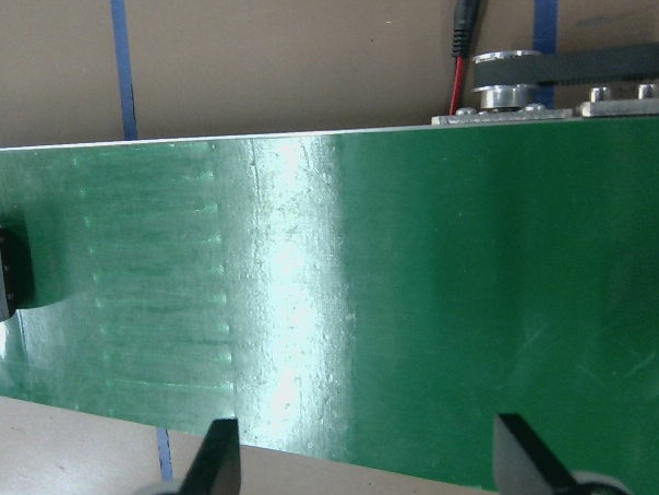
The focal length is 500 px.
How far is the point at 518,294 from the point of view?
196 mm

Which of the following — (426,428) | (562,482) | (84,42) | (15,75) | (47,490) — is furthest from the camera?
(47,490)

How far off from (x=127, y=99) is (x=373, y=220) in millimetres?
201

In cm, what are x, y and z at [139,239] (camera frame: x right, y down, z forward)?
(-9.6, -0.4, 25.5)

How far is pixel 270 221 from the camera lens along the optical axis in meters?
0.227

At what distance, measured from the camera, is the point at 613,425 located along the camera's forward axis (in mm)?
193

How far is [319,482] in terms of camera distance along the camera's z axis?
33.2 centimetres

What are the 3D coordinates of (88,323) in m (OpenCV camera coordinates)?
(-0.132, 0.042, 0.278)

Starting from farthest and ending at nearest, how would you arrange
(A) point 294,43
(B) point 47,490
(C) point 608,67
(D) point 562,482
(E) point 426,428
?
(B) point 47,490, (A) point 294,43, (E) point 426,428, (C) point 608,67, (D) point 562,482

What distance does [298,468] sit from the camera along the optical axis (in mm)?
335

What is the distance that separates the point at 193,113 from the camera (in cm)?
30.6

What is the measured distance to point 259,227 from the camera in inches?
9.04

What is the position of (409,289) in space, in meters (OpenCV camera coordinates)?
(0.034, 0.017, 0.211)

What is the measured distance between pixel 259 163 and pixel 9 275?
0.174m

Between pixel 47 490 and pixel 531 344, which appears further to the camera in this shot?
pixel 47 490

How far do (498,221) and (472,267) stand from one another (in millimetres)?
21

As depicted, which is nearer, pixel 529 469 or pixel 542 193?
pixel 529 469

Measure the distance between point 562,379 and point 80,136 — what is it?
1.051ft

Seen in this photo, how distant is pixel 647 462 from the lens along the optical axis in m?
0.191

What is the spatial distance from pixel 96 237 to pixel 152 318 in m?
0.052

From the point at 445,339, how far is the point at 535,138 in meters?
0.087

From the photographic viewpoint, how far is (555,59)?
0.622 ft

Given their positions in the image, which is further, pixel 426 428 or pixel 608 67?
pixel 426 428
